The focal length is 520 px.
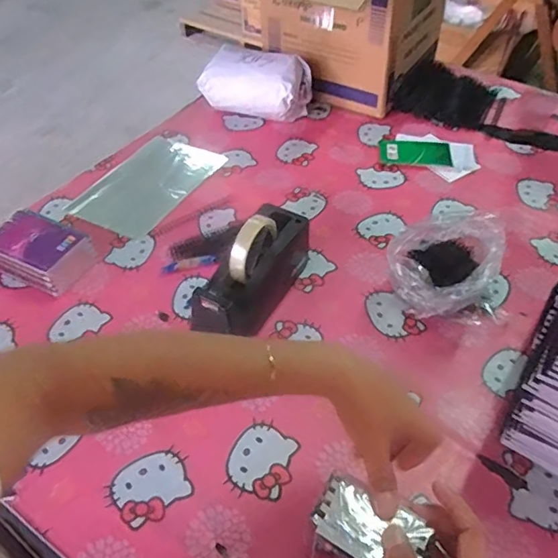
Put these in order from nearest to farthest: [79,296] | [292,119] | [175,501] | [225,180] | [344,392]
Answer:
1. [344,392]
2. [175,501]
3. [79,296]
4. [225,180]
5. [292,119]

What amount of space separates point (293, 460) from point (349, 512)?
0.173 m

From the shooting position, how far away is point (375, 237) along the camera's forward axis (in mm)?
852

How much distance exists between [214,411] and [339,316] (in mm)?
215

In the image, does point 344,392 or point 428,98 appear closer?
point 344,392

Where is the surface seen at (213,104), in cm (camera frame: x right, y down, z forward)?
(-13.4, -35.6, 107.1)

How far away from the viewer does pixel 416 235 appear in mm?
698

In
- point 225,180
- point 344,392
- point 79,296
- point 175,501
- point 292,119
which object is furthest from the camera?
point 292,119

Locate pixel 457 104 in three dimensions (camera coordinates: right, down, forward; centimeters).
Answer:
(37.0, -36.0, 108.3)

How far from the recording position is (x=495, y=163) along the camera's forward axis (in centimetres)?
97.9

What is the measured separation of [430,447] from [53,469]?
417 mm

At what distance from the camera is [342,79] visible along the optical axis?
1079mm

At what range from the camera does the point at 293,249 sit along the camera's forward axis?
72.4 centimetres

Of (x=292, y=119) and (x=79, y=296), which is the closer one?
(x=79, y=296)

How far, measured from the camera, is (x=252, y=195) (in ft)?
3.010

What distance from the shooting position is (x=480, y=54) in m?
2.337

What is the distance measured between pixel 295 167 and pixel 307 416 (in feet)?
1.691

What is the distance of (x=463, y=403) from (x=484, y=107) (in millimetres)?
712

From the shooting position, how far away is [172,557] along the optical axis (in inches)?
20.81

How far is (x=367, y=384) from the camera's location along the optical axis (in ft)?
1.400

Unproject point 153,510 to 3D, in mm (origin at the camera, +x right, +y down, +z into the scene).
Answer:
(-135, 247, 561)

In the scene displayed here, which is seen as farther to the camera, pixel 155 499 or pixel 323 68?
pixel 323 68

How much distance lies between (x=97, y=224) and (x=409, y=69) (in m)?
0.712
